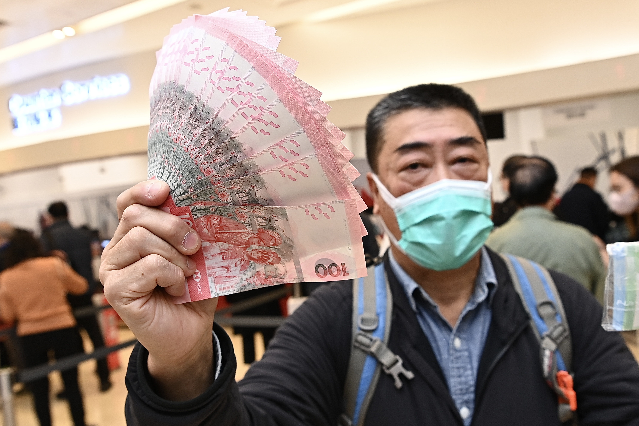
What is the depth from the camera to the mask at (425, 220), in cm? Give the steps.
Opposite edges: (372, 177), (492, 177)
Real size parallel to the image plane ≈ 15.5 cm
Size in pixels = 492 - 372 = 120 px
Focal length ≈ 430 px
Depth = focal length * real size / size in pixels = 430 * 15.5 / 120 = 55.5 cm
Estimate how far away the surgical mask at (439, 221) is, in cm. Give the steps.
Opposite edges: (371, 176), (491, 176)
Real size parallel to the image plane ≈ 15.5 cm
Size in pixels = 491 - 371 = 120 px
Depth = focal length * real size / size in pixels = 430 * 15.5 / 120 = 55.5 cm
